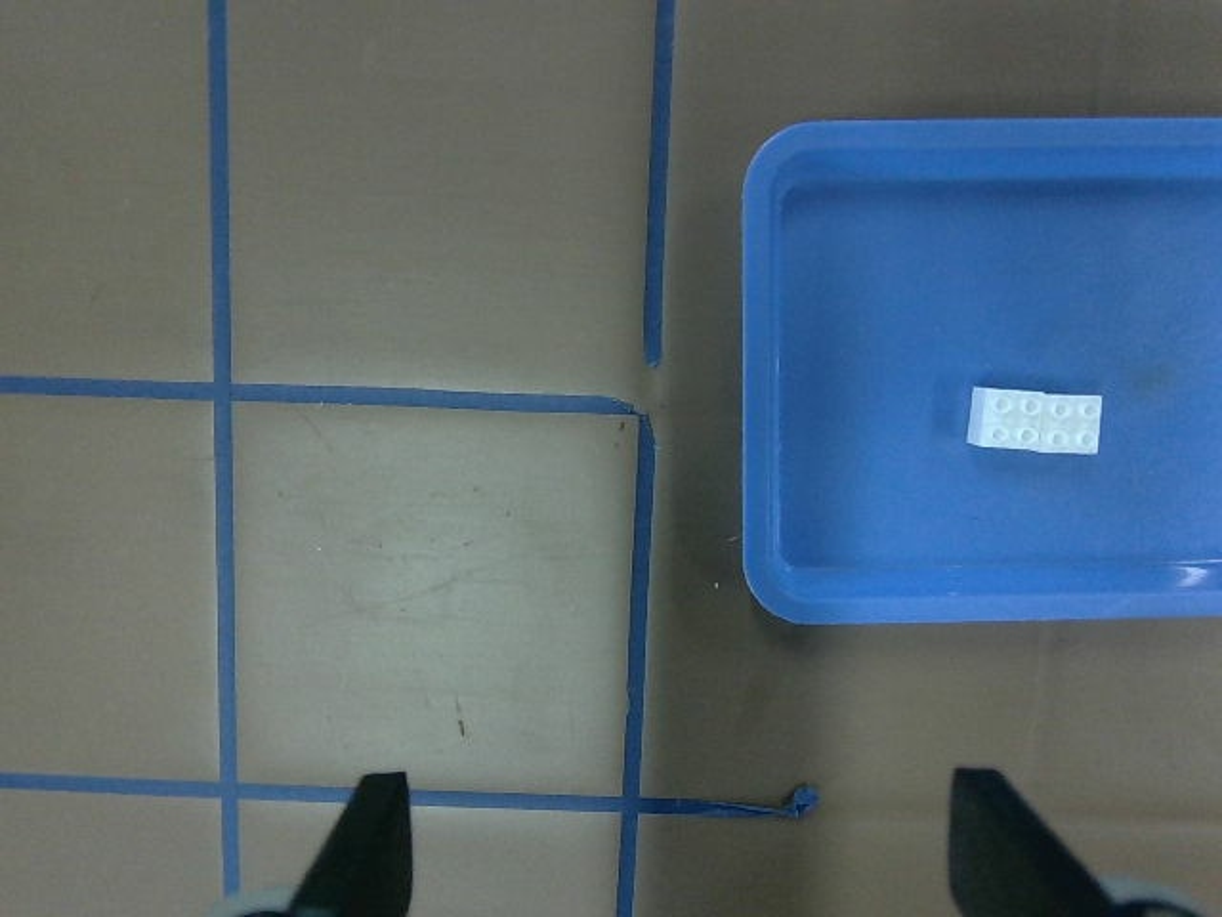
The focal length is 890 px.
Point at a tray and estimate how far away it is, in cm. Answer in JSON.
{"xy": [930, 258], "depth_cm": 49.2}
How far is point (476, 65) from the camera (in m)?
0.479
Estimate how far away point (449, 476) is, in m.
0.508
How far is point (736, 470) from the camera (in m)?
0.508
